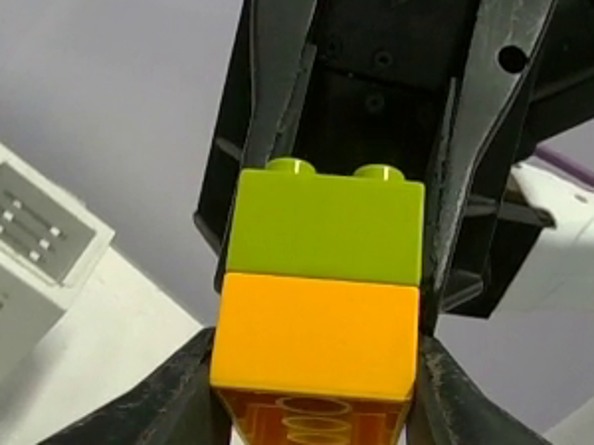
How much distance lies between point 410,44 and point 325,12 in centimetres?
2.5

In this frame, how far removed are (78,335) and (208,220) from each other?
0.479 m

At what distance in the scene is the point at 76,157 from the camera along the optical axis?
0.814 m

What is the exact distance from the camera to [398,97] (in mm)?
220

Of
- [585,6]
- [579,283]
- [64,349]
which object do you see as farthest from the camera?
[64,349]

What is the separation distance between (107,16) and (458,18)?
1.995 ft

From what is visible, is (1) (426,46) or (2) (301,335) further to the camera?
(1) (426,46)

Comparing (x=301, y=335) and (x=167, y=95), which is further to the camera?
(x=167, y=95)

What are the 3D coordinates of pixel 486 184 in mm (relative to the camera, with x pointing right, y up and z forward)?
(52, 10, 210)

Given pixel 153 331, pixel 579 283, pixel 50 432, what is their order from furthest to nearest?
1. pixel 153 331
2. pixel 50 432
3. pixel 579 283

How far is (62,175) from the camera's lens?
82.3 centimetres

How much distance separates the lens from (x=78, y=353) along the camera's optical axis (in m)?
0.641

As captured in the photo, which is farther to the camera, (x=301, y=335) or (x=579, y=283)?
(x=579, y=283)

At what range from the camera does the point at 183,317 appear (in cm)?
78.0

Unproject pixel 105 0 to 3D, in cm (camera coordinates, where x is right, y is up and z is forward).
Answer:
(-18.0, 20.9, 75.7)

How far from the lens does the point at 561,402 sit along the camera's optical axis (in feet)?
2.742

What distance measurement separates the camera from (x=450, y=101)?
18.5cm

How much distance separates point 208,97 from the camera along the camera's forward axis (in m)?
0.774

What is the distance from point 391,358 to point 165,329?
649mm

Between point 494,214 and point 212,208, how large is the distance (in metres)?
0.078

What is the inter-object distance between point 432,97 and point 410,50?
0.014m

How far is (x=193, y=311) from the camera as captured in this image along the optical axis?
0.850 m

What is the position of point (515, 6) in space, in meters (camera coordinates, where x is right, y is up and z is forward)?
(0.055, 0.055, 0.196)
